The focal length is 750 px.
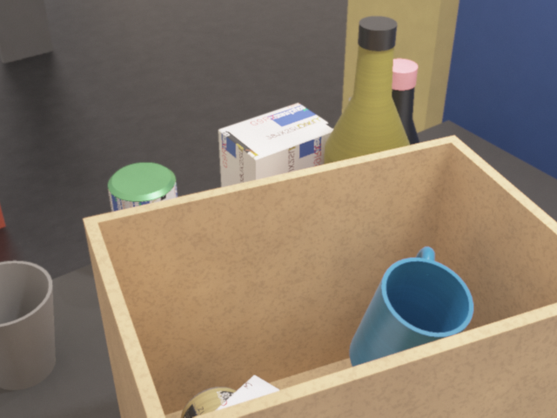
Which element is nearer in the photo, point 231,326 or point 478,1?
point 231,326

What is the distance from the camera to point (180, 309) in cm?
59.1

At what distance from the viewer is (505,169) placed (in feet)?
3.197

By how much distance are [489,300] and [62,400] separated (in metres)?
0.380

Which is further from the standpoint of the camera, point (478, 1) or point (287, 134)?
point (478, 1)

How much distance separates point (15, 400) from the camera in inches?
26.35

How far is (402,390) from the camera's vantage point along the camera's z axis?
1.397ft

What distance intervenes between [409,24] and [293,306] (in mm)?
1814

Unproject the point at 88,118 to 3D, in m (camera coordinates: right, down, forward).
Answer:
(-0.699, -0.331, 2.760)

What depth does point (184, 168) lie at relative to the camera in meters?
2.487

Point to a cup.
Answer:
[2,301]

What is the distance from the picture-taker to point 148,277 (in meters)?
0.560

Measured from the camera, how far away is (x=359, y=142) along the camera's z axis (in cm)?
62.6

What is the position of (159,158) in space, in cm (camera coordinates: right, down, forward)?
(-40.1, -16.9, 253.5)

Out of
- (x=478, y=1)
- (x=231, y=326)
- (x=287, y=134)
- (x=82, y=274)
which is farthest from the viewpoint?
(x=478, y=1)

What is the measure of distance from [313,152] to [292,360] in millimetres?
193

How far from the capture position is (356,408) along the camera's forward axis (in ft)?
1.374

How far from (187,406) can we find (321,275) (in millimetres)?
152

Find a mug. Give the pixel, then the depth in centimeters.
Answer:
(417, 303), 58.5 centimeters
